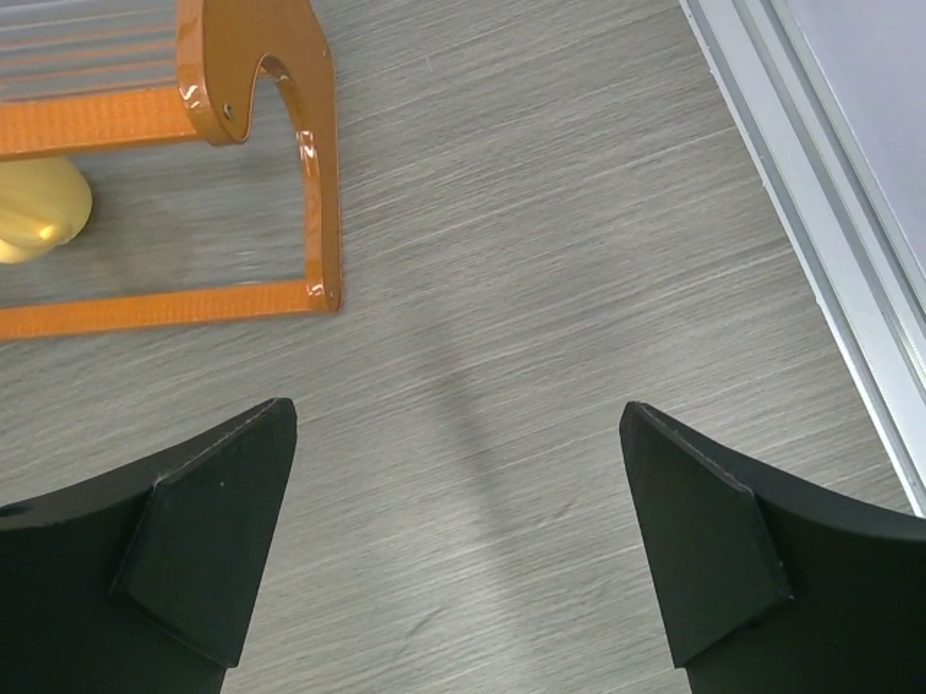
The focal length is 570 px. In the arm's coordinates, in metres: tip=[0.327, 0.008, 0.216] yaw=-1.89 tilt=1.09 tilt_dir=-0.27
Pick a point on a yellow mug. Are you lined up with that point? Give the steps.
Yellow mug: at (47, 201)
Where the gripper would land, going straight down: (494, 444)
Offset right in the image ~ -0.258 m
Offset up in the image ~ 0.138 m
Image right, in the arm's axes = (cos(yaw), sin(yaw)) = (cos(-1.89), sin(-1.89)) = (-0.314, -0.949)
Image up, in the arm's axes = (-sin(yaw), cos(yaw)) = (0.949, -0.314)
Move = offset right * image right + offset up * image up = -0.258 * (-0.314, -0.949) + 0.138 * (0.949, -0.314) = (0.212, 0.202) m
Target = tip + move = (0.327, 0.008) + (0.212, 0.202) = (0.539, 0.210) m
Length of the move = sqrt(0.212**2 + 0.202**2) = 0.293 m
Lined up (within 0.02 m)? 0.293 >= 0.02, so no
